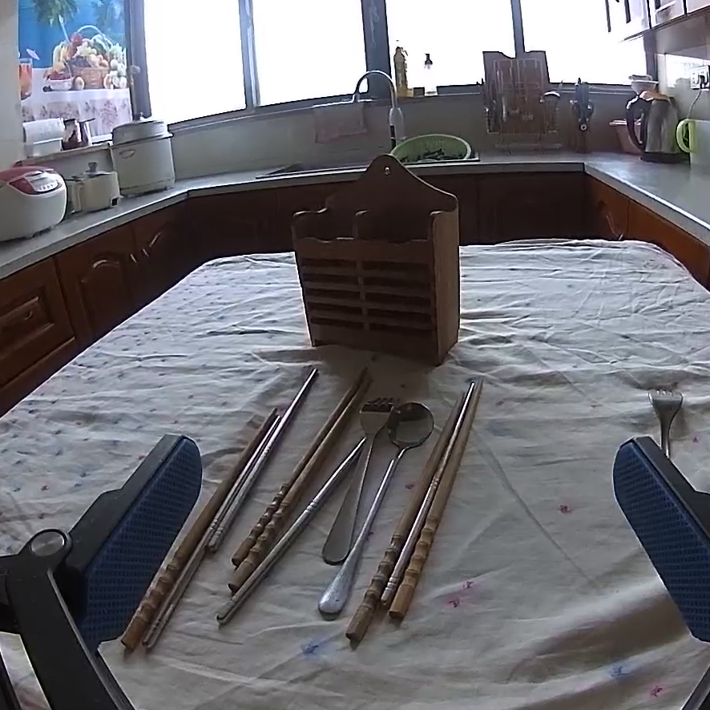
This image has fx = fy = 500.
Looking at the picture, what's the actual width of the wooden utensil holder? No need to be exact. Roughly 159 mm.
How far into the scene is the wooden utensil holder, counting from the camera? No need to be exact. Roughly 442 mm.
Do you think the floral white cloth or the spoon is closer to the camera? The spoon.
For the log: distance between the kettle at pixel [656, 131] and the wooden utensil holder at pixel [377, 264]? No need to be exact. Roughly 1447 mm.
